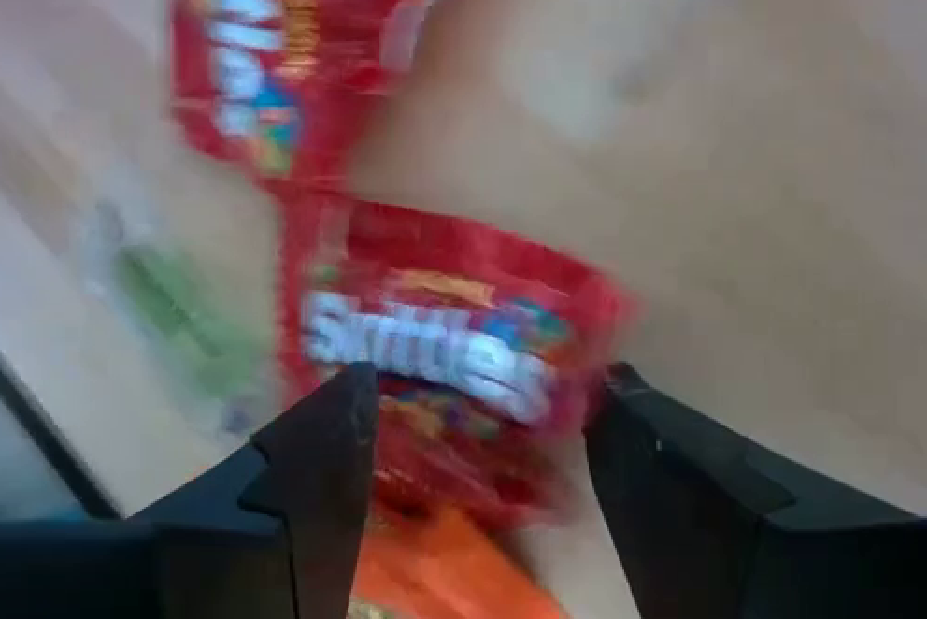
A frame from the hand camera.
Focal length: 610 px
### need to line up on the red candy packet at (296,28), how much each way
1.3 in to the left; 2.4 in up

### How much does the wrist need to advance for the fingertips to be even with the red candy packet at (296,28)?
Approx. 0.4 in

